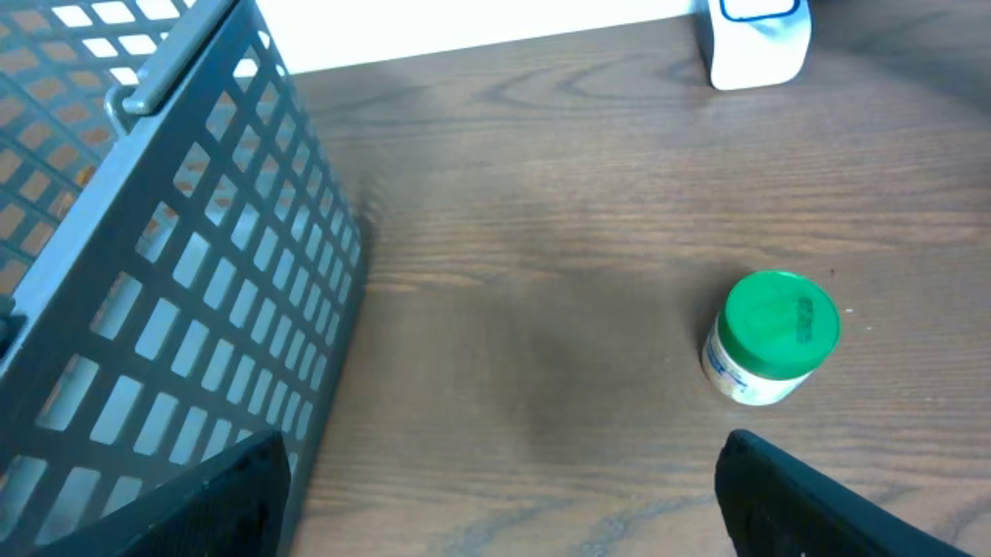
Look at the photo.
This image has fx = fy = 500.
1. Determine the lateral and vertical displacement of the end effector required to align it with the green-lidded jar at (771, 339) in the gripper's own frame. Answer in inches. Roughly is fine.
Go 6 inches to the right and 4 inches down.
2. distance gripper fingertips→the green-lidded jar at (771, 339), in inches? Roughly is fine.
My estimate: 10 inches.
